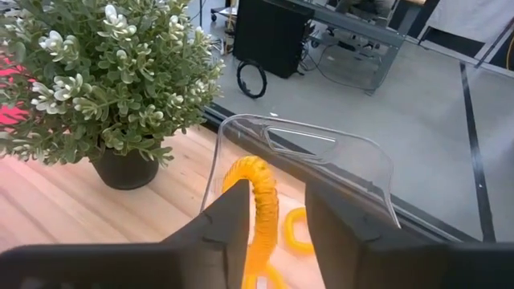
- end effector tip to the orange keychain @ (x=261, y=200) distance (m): 0.009
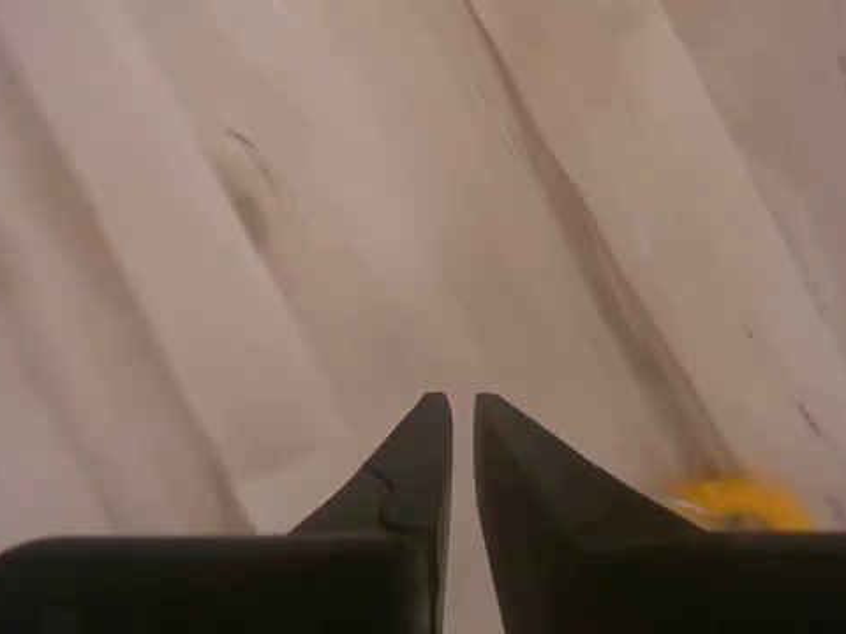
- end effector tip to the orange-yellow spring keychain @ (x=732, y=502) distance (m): 0.108
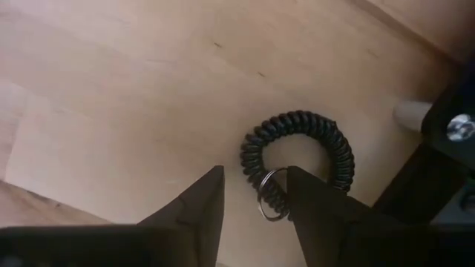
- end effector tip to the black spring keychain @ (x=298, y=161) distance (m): 0.019
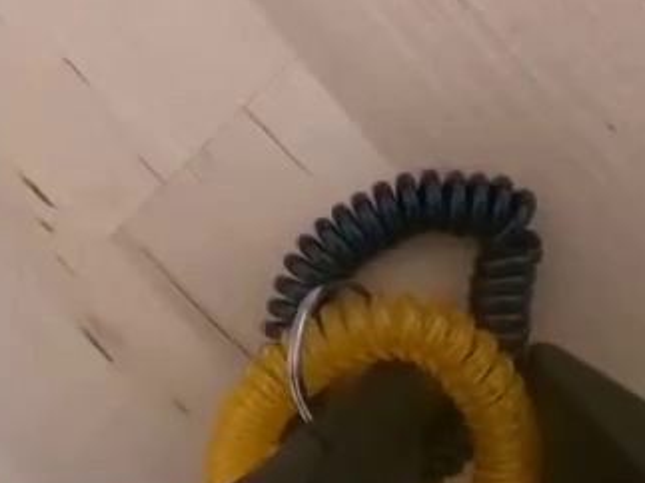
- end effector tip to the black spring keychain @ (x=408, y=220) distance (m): 0.029
